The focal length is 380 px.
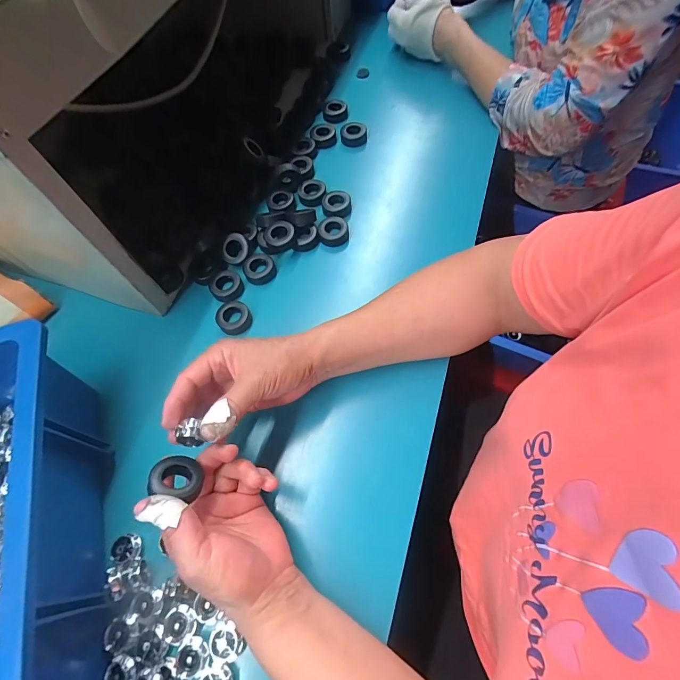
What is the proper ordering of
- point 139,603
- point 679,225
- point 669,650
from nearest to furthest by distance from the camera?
point 669,650 < point 679,225 < point 139,603

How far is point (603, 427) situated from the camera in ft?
0.718

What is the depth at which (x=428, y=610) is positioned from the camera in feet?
1.637

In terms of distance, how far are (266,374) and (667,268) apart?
0.873ft

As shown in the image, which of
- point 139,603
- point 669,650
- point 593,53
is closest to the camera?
point 669,650

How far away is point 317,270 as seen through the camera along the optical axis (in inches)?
17.90

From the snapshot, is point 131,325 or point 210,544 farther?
point 131,325

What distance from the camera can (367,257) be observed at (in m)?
0.468

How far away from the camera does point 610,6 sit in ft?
1.394

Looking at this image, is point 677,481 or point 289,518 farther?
point 289,518

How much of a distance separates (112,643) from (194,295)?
348 millimetres

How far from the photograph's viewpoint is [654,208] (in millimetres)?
237

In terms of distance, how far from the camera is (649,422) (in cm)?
19.5

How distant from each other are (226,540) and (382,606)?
0.488ft

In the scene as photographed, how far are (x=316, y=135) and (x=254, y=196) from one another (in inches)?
5.54

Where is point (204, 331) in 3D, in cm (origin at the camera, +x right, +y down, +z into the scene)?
(-17.7, -1.1, 50.1)

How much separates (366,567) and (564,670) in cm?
17.3

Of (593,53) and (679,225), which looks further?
(593,53)

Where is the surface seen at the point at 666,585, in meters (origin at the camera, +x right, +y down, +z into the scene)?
(0.136, 0.102, 0.159)

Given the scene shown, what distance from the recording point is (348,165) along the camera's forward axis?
54.9 centimetres

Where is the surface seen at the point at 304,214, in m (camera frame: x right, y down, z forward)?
(-0.045, -0.155, 0.475)

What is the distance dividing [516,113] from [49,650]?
0.737 meters

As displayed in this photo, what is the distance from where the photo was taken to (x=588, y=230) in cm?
28.3
